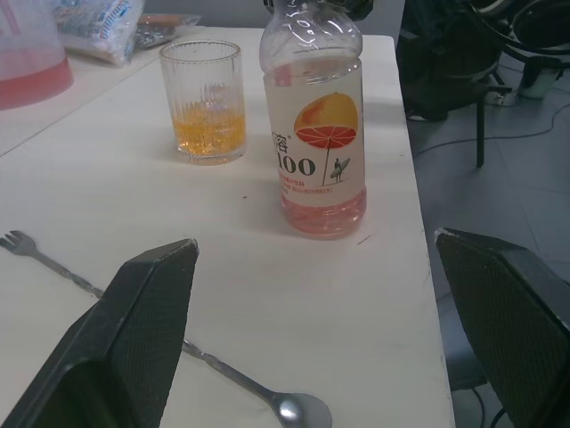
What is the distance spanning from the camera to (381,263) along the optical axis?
0.232 m

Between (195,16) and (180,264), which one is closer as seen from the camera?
(180,264)

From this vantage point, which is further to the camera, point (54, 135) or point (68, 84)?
point (68, 84)

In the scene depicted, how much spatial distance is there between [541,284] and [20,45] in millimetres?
529

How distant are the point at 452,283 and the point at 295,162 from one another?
14.0 centimetres

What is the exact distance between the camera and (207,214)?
0.273 meters

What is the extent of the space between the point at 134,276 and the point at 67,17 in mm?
660

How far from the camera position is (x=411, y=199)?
11.27 inches

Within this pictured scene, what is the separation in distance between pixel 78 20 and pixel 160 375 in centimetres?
64.5

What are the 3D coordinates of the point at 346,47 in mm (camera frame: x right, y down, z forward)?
(34, -90, 191)

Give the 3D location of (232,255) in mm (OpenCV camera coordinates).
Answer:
(-35, 29, 238)

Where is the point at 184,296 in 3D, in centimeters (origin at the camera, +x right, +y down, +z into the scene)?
(-2.5, 2.1, 8.9)

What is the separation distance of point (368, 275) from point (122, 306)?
0.183 m

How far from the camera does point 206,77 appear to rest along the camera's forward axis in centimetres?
27.7

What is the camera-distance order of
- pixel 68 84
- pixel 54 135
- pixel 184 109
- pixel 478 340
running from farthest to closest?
pixel 68 84
pixel 54 135
pixel 184 109
pixel 478 340

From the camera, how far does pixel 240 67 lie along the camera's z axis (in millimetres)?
306

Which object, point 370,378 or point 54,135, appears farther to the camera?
point 54,135

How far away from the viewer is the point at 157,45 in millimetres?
615

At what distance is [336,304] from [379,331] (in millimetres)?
29

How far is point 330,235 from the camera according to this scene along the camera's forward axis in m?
0.251

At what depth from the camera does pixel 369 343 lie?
7.37 inches

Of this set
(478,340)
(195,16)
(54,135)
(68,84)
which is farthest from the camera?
(195,16)

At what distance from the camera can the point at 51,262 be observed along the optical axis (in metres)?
0.228
